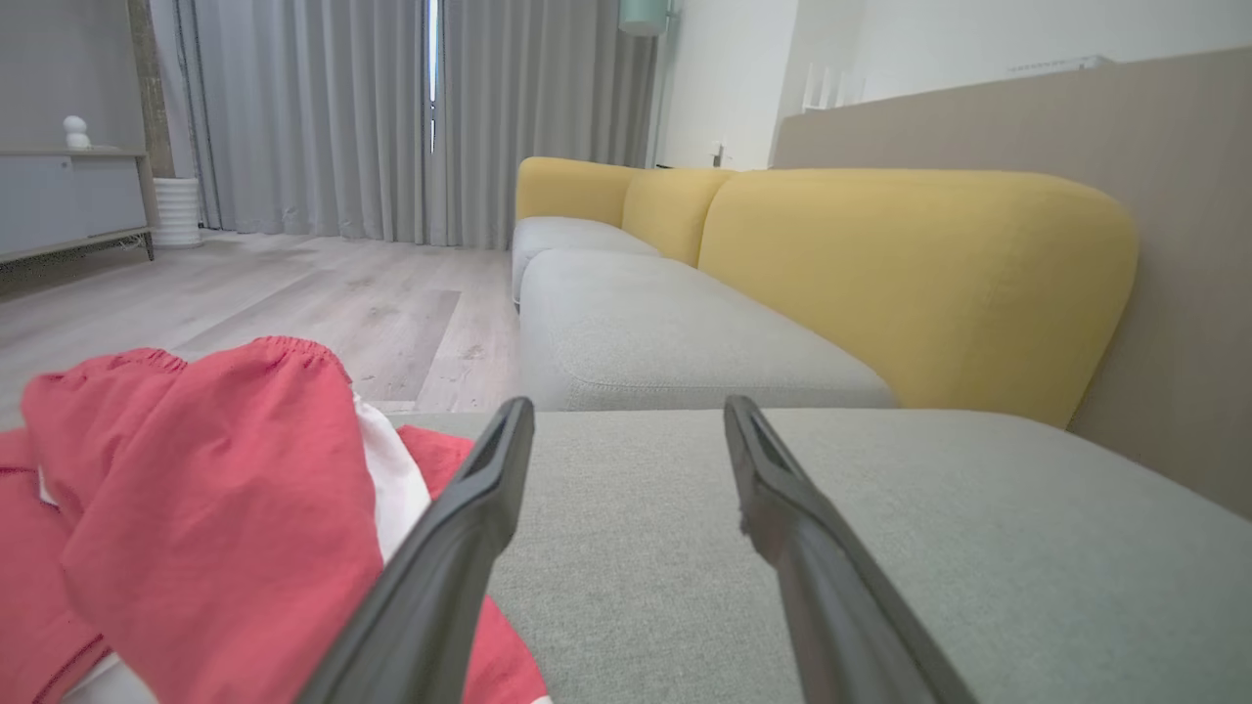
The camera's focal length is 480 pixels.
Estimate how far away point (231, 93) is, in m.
2.79
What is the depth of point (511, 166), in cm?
332.8
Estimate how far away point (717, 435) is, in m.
0.43
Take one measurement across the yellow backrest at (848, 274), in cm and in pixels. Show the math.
Physical size ≈ 109.2 cm
Edges: (699, 256), (1121, 309)
Apparent size = √((1121 - 699)² + (309 - 256)²) = 425 px
